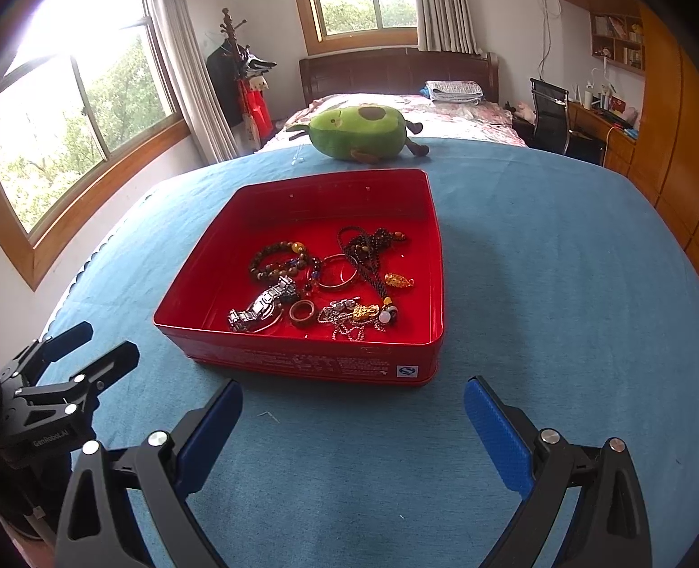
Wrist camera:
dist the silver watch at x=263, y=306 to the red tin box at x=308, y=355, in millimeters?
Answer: Looks like 104 mm.
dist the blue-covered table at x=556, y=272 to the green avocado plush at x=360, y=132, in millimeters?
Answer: Looks like 372 mm.
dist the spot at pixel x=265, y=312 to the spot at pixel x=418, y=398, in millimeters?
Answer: Looks like 165 mm.
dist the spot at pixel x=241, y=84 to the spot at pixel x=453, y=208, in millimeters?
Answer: Looks like 2281 mm.
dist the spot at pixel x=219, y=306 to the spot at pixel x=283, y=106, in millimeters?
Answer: Looks like 2739 mm.
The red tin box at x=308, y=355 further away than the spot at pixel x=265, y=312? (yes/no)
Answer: no
